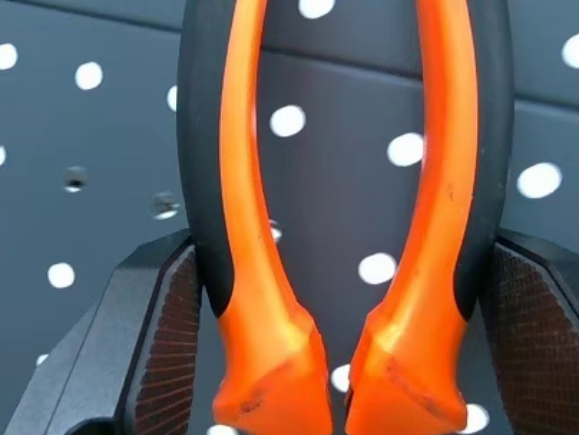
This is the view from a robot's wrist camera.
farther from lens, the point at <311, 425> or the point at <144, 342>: point at <311, 425>
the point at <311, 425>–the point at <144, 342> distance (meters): 0.035
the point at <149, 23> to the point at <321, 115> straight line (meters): 0.043
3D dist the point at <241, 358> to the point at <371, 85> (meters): 0.056
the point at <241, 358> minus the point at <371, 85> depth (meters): -0.021
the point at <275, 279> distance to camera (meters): 0.088
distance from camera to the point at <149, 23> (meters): 0.120
